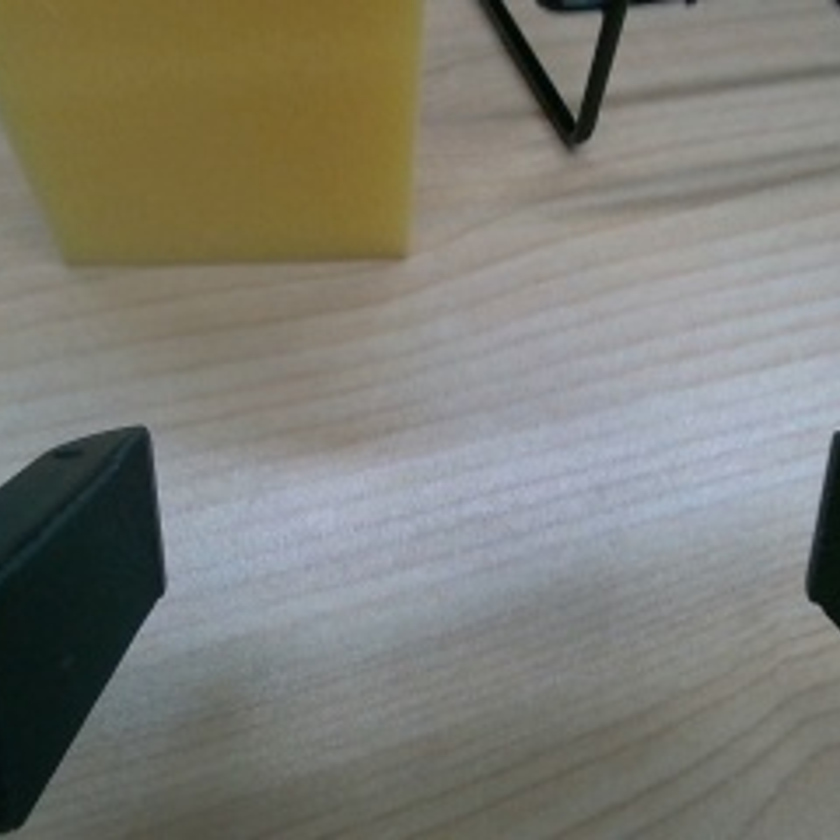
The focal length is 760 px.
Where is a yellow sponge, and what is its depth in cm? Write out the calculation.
Pixel: (204, 120)
Edge pixels: (8, 133), (414, 133)
Size in the image = 414 - 8 = 406 px
Physical size ≈ 6.7 cm
Depth = focal length · physical size / size in the image = 760 · 6.7 / 406 = 12.5 cm
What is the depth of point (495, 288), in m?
0.156
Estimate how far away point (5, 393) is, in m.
0.135
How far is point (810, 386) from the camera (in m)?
0.148
